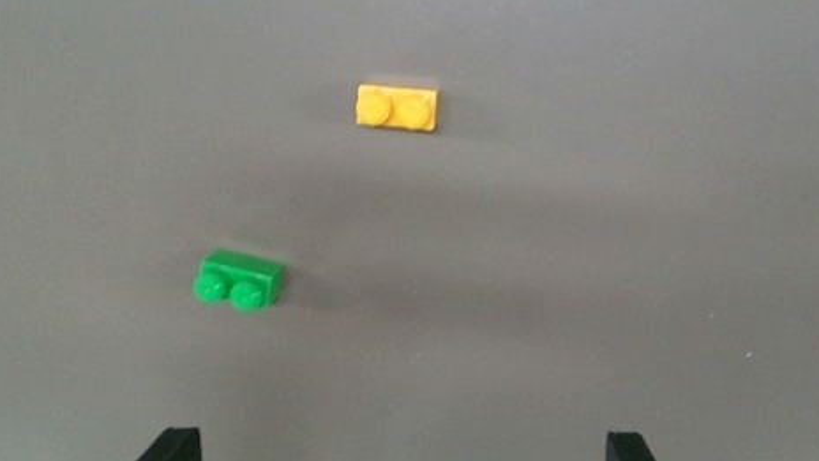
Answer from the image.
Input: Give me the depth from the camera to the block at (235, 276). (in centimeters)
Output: 57.9
